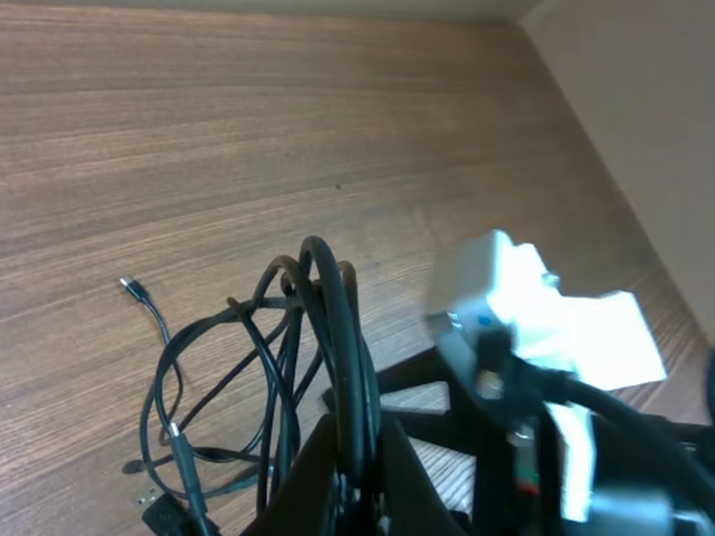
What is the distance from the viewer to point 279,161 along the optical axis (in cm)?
50.3

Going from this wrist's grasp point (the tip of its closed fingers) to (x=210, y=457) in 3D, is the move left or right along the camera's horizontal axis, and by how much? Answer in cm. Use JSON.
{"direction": "left", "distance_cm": 11.2}

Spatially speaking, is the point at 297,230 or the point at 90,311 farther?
the point at 297,230

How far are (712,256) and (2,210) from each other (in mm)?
941

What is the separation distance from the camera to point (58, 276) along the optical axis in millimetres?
362

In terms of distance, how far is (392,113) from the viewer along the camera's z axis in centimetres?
62.0

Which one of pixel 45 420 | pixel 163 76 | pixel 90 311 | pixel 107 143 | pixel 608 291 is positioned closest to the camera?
pixel 45 420

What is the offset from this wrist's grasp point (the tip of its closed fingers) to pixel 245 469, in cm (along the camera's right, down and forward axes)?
(-8.8, 12.3, 28.0)

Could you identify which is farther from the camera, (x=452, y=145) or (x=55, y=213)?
(x=452, y=145)

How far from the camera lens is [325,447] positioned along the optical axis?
0.08 meters

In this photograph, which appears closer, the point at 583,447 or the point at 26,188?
the point at 583,447

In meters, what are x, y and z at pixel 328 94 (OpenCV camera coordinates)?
(-0.035, -0.207, 0.576)

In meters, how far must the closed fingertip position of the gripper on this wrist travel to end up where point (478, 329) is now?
0.05

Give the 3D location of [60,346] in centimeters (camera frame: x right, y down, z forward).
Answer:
(-21.3, 5.6, 34.5)

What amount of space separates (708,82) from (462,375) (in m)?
0.83

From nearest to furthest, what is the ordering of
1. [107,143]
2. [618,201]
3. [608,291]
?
[107,143], [608,291], [618,201]

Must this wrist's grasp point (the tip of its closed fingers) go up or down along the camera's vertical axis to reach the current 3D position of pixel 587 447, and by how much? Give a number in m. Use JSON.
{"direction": "down", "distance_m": 0.024}

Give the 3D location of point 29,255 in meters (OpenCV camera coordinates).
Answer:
(-0.243, -0.009, 0.357)

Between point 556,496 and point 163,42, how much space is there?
51.9 centimetres

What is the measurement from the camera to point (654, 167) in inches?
31.72

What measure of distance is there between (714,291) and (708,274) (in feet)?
0.10

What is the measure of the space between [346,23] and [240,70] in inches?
7.85

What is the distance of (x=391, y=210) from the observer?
555 millimetres

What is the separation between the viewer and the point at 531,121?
78.3 centimetres

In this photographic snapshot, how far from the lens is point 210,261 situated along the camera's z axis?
42.5 cm

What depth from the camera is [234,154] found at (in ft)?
1.57

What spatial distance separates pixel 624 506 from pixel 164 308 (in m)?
0.34
